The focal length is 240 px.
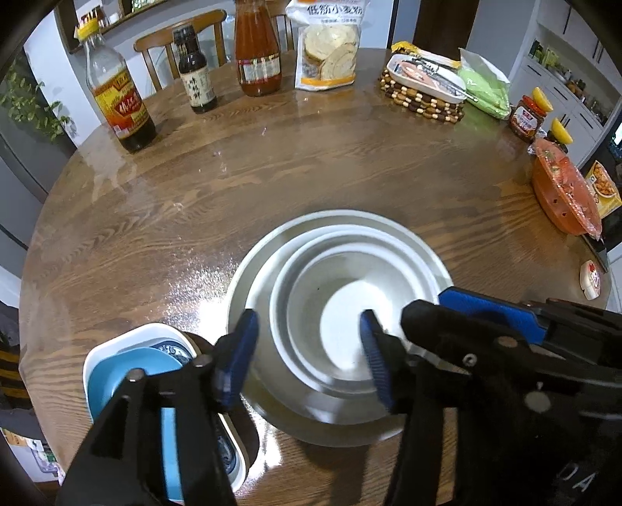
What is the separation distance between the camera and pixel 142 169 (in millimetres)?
254

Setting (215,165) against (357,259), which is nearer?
(357,259)

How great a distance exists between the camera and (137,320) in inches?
6.77

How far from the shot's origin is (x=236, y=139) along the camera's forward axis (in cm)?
26.6

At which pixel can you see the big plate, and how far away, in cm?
[408,238], 14.2 cm

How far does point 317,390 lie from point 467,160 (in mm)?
328

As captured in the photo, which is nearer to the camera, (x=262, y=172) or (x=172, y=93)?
(x=262, y=172)

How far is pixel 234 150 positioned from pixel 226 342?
0.241m

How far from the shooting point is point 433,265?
134mm

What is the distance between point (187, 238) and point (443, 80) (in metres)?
0.454

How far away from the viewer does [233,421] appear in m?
0.142

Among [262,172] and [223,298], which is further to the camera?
[262,172]

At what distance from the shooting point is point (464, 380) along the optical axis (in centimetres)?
6.2

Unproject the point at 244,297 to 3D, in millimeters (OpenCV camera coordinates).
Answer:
(-38, 24, 129)

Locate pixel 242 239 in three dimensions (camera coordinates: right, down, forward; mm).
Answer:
(-62, -14, 207)

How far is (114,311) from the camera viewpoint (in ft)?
0.569

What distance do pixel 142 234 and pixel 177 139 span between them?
158 mm

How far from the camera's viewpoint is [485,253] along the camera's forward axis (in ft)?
0.660
